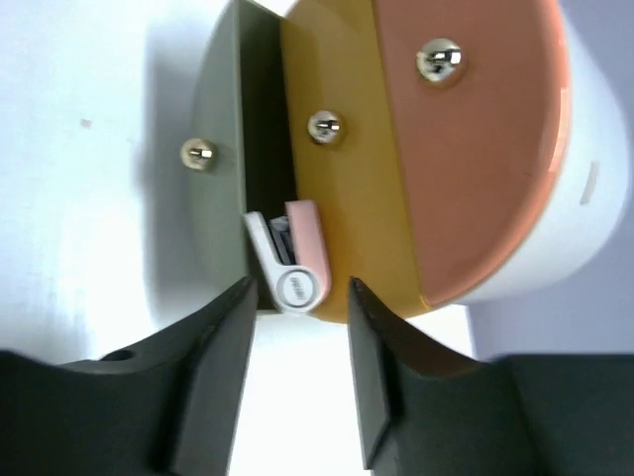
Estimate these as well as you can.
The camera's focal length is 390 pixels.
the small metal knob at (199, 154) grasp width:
2.3 centimetres
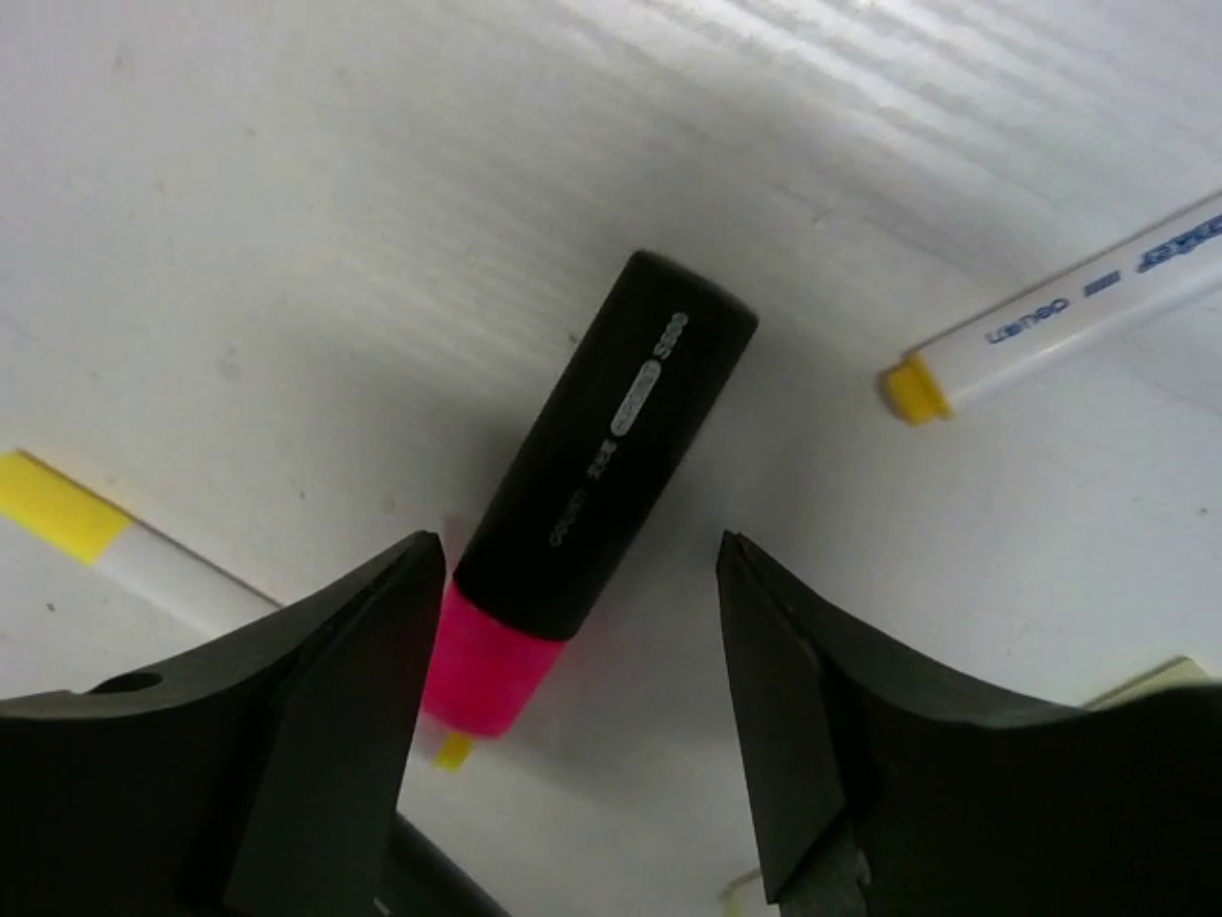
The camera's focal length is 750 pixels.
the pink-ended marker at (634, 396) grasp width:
2.6 centimetres
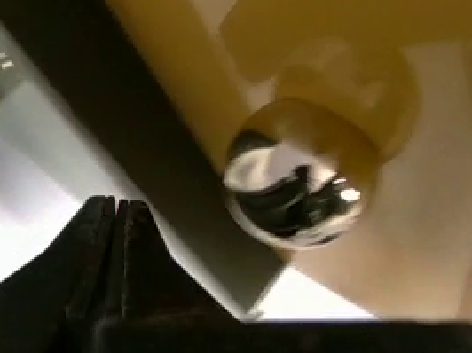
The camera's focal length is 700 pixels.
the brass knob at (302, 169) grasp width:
2.1 centimetres
